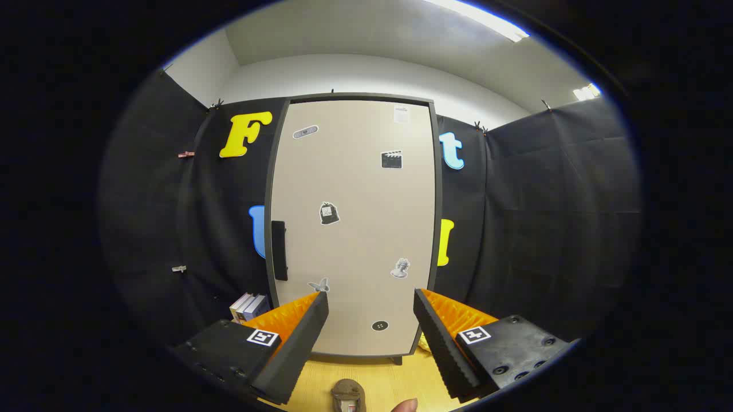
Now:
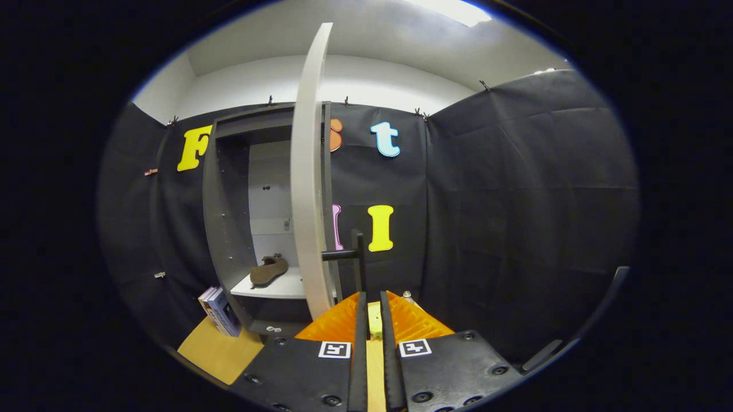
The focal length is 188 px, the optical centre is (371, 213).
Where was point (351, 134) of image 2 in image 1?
hidden
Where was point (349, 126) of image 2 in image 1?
hidden
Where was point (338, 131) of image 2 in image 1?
hidden
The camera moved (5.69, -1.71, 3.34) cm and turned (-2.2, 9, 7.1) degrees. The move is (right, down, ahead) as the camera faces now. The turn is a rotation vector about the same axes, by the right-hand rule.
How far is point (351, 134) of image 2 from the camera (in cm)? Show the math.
Match in image 1: hidden, so can't triangulate
Estimated depth ≈ 110.1 cm
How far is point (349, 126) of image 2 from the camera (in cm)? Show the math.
Match in image 1: hidden, so can't triangulate
Estimated depth ≈ 109.1 cm
